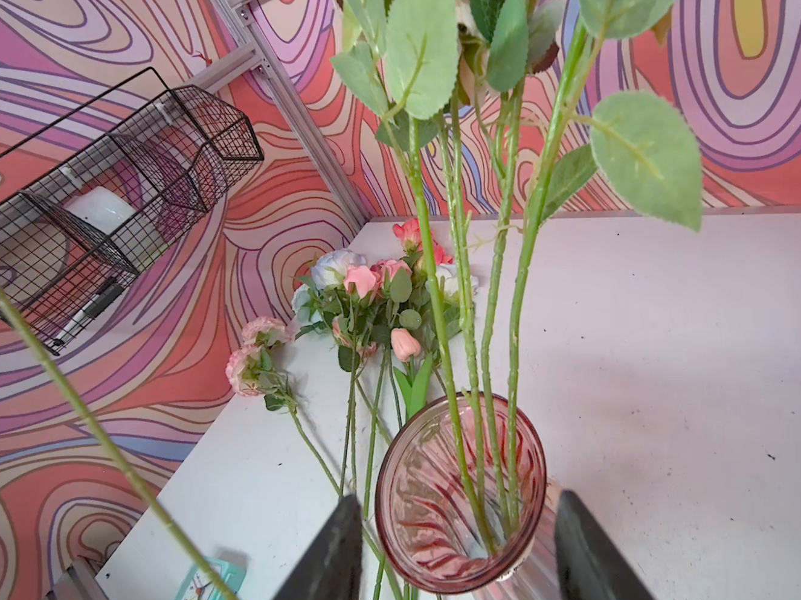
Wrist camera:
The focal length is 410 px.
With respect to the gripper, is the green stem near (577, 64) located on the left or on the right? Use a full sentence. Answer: The green stem near (577, 64) lies to the gripper's right.
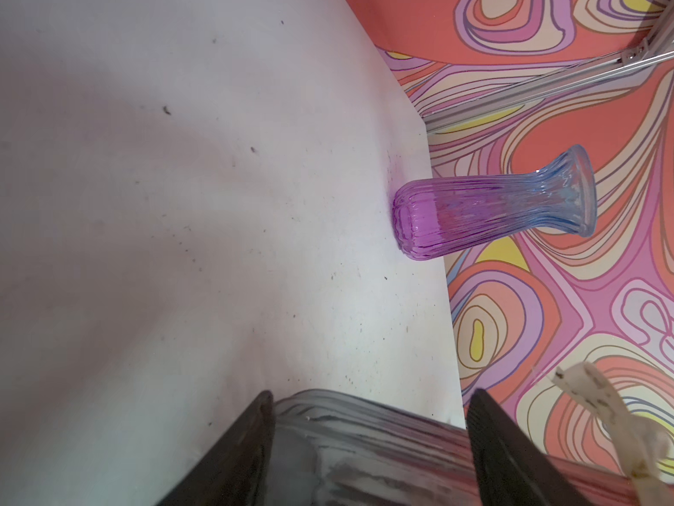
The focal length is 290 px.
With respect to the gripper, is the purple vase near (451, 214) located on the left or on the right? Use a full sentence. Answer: The purple vase near (451, 214) lies to the gripper's right.
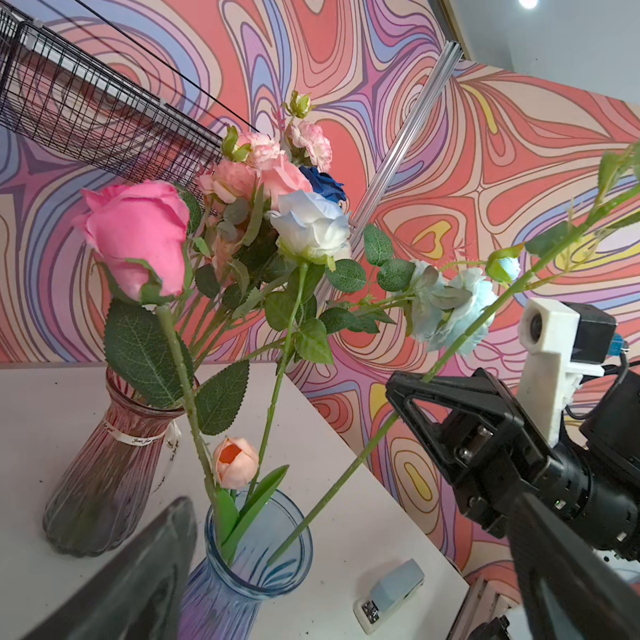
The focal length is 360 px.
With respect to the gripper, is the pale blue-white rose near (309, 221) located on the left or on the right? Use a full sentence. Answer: The pale blue-white rose near (309, 221) lies to the gripper's left.
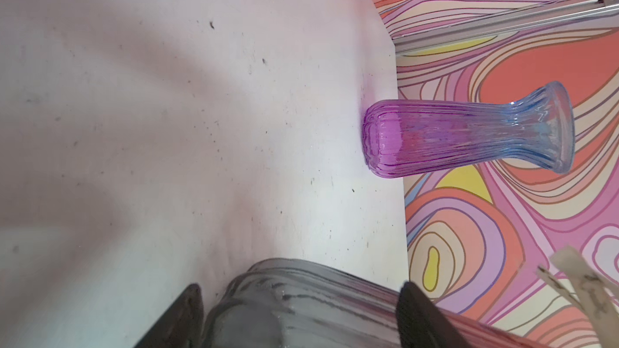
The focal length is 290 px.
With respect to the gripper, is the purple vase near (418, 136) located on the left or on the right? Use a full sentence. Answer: The purple vase near (418, 136) lies to the gripper's right.
